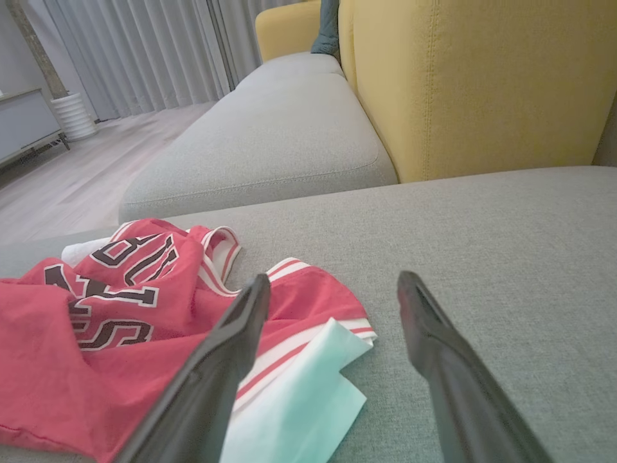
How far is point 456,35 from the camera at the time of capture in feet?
1.359

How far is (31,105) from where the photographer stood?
8.184 ft

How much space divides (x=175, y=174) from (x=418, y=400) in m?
0.613

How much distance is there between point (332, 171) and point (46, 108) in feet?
10.119

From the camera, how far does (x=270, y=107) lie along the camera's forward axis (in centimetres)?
94.2

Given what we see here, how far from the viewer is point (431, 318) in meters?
0.081

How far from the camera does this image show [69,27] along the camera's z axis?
326.5cm

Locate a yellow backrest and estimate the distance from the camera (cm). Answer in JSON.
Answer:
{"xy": [482, 84], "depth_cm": 43.6}

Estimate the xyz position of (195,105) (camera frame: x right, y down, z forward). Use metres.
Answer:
(-1.179, -1.313, 3.500)

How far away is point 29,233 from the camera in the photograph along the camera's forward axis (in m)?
1.441

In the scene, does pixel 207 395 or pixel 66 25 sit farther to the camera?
pixel 66 25

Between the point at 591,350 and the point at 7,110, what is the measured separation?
3229 mm

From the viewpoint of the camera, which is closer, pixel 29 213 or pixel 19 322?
pixel 19 322

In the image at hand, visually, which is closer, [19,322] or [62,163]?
[19,322]

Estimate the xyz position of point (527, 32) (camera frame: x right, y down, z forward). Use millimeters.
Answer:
(281, -256, 397)

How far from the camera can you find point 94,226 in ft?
4.514

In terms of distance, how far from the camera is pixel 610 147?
0.462 metres

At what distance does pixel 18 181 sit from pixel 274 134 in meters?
2.435
